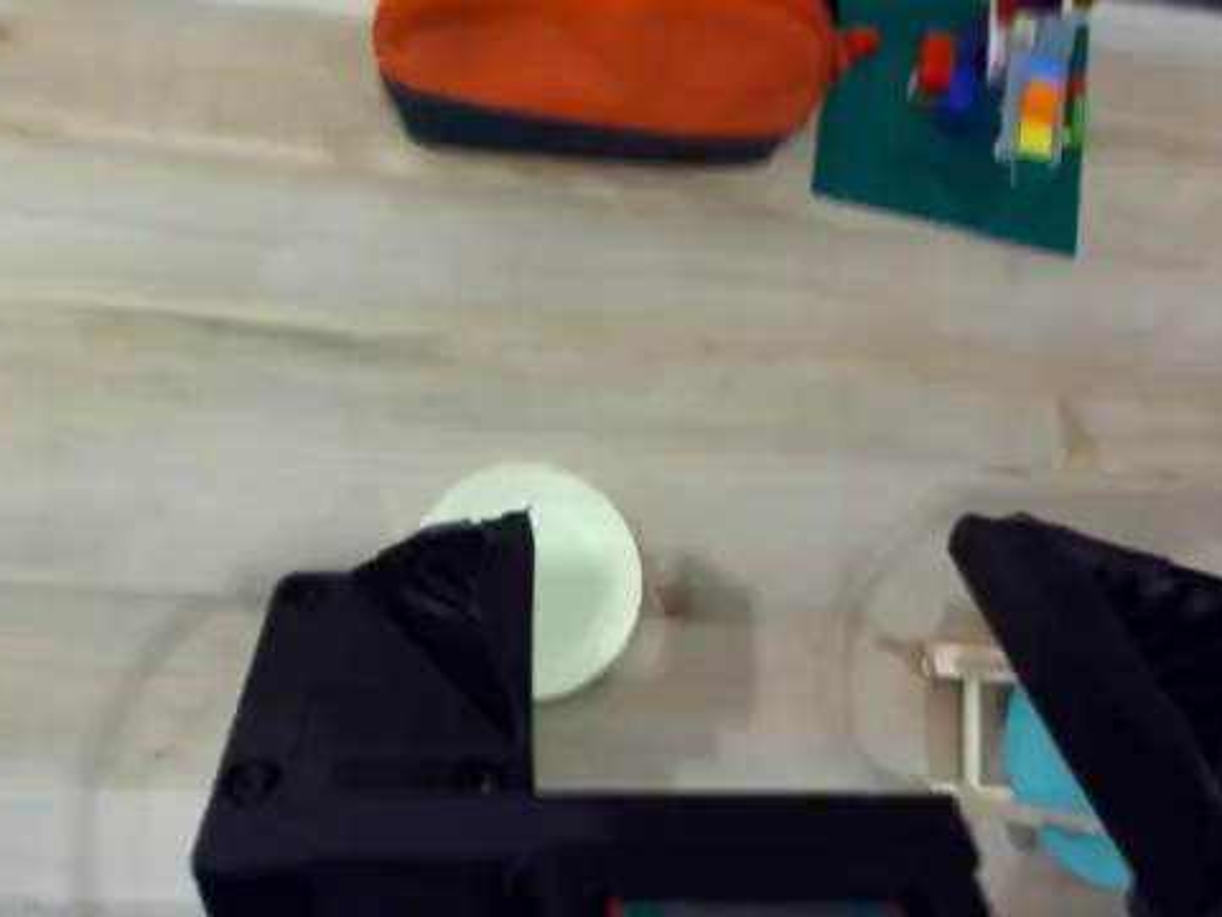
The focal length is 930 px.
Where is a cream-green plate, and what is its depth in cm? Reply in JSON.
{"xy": [556, 574], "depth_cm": 45.9}
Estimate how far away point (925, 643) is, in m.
0.480
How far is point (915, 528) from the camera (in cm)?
49.2
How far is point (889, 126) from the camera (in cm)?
53.5
